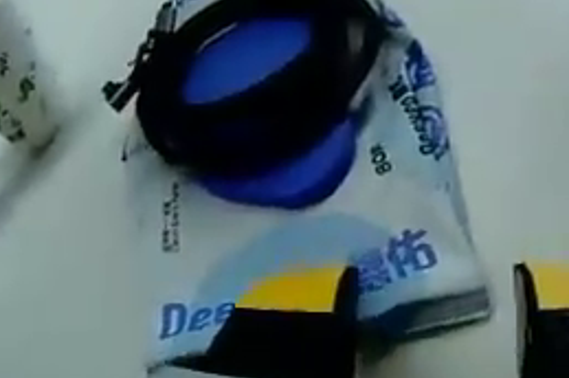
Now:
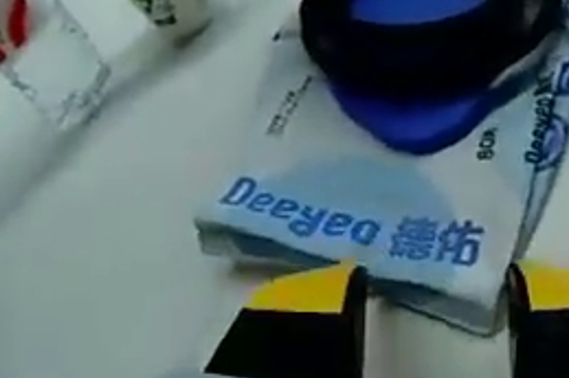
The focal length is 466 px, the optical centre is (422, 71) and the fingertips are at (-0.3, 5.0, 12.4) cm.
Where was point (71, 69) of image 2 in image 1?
out of view
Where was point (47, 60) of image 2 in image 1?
out of view
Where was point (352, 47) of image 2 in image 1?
[200, 134]
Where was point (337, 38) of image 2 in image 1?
[180, 134]
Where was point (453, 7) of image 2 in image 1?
[279, 59]
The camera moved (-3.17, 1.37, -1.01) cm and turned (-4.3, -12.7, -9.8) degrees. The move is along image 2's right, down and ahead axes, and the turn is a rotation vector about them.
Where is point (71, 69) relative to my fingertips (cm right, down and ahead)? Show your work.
Same point in image 1: out of view, so can't triangulate
Depth ≈ 20.9 cm
Right of the camera ≈ -20.0 cm
Down from the camera ≈ -0.1 cm
Offset = (right, down, depth) - fingertips = (-20.0, -0.1, 20.9) - (-0.3, 5.0, 12.4) = (-19.7, -5.1, 8.5) cm
Is that point where the fingertips would close? no
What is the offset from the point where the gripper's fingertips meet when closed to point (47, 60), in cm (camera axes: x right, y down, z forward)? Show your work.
Same point in image 1: out of view, so can't triangulate
Depth ≈ 19.2 cm
Right of the camera ≈ -20.4 cm
Down from the camera ≈ -0.6 cm
Offset = (right, down, depth) - fingertips = (-20.4, -0.6, 19.2) - (-0.3, 5.0, 12.4) = (-20.1, -5.6, 6.8) cm
Is that point where the fingertips would close? no
